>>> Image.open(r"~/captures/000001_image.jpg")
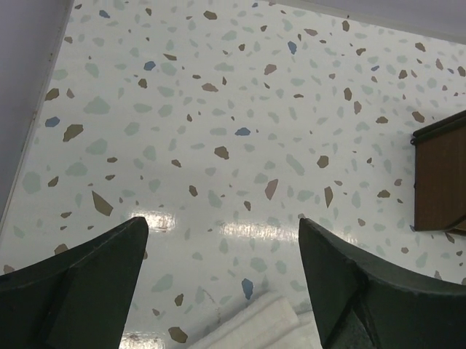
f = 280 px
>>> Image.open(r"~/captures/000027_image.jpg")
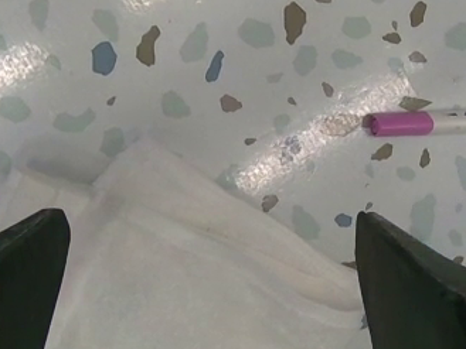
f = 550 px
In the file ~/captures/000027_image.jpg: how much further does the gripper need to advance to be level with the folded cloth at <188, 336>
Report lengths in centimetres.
1.8
